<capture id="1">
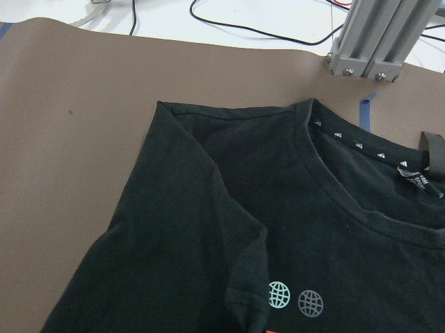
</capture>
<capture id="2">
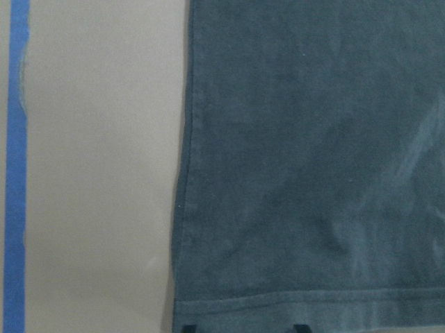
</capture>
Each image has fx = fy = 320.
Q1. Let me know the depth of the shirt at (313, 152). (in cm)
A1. 20.0

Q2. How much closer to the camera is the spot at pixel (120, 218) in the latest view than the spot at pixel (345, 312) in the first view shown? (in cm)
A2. 4.7

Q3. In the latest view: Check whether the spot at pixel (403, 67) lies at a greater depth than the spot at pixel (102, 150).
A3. yes

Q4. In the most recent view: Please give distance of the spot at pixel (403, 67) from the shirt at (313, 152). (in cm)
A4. 9.2

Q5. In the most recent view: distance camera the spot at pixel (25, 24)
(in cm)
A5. 17.9

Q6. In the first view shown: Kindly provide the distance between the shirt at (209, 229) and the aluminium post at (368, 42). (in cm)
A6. 22.2

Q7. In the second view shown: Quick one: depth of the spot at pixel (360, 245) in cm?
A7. 19.7

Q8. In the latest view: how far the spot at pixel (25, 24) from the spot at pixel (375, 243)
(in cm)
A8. 24.1

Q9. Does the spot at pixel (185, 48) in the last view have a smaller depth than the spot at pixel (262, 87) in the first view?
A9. yes

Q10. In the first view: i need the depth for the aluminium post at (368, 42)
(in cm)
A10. 29.4

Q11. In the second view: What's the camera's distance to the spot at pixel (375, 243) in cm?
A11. 19.9

